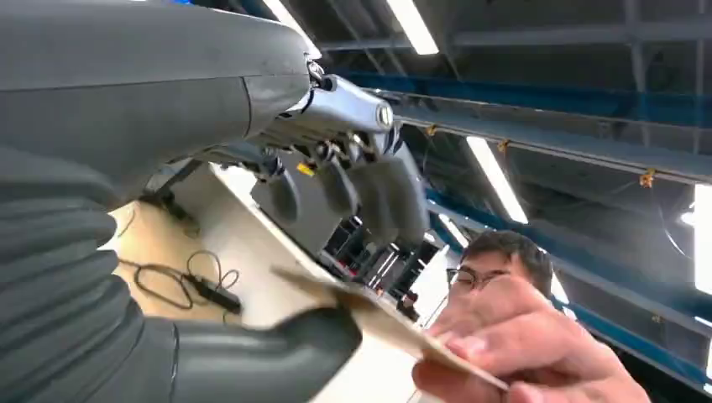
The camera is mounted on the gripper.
[request] What depth does the camera see the spot at (x=259, y=321) at?
[reply] 91 centimetres.
[request] Say the depth of the spot at (x=360, y=366).
[reply] 47 centimetres.
[request] How far into the scene is the spot at (x=401, y=107), counting from the camera?
[reply] 410 centimetres.
[request] Let me know the depth of the spot at (x=351, y=374).
[reply] 46 centimetres.
[request] camera to the spot at (x=369, y=367) distance pls
[reply] 47 centimetres.
